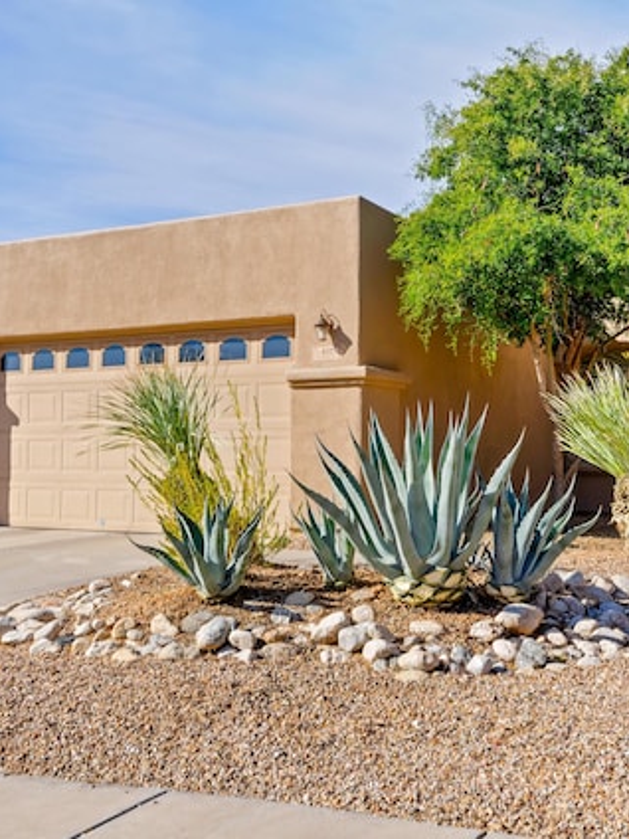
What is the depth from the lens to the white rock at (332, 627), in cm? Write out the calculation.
Edge pixels: (343, 611), (316, 644)
Physical size across the line of sight ≈ 27.0 cm
Size in pixels = sqrt((343 - 316)^2 + (644 - 611)^2) = 43 px
Focal length ≈ 990 px
Depth = focal length * physical size / size in pixels = 990 * 27.0 / 43 = 621.6 cm
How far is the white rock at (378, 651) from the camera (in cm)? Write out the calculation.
Edge pixels: (361, 655), (398, 645)
Physical size across the line of sight ≈ 22.9 cm
Size in pixels = sqrt((398 - 361)^2 + (655 - 645)^2) = 38 px
Depth = focal length * physical size / size in pixels = 990 * 22.9 / 38 = 596.6 cm
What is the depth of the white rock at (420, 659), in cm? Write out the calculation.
Edge pixels: (397, 658), (440, 660)
Physical size across the line of sight ≈ 25.5 cm
Size in pixels = sqrt((440 - 397)^2 + (660 - 658)^2) = 43 px
Depth = focal length * physical size / size in pixels = 990 * 25.5 / 43 = 587.1 cm
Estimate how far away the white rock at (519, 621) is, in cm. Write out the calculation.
Edge pixels: (494, 617), (543, 621)
Physical size across the line of sight ≈ 31.3 cm
Size in pixels = sqrt((543 - 494)^2 + (621 - 617)^2) = 49 px
Depth = focal length * physical size / size in pixels = 990 * 31.3 / 49 = 632.4 cm
